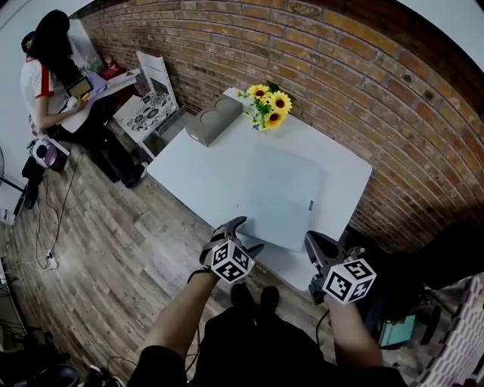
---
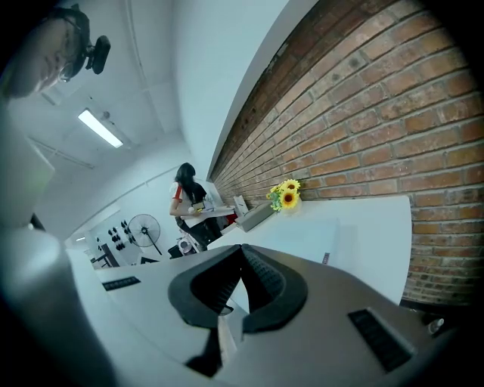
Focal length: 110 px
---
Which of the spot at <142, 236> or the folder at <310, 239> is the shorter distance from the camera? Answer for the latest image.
The folder at <310, 239>, it seems.
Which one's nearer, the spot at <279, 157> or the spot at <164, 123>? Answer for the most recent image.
Looks like the spot at <279, 157>.
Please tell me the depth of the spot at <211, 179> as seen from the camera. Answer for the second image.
About 283 centimetres from the camera.
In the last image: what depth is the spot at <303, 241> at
Somewhere near 34 centimetres.
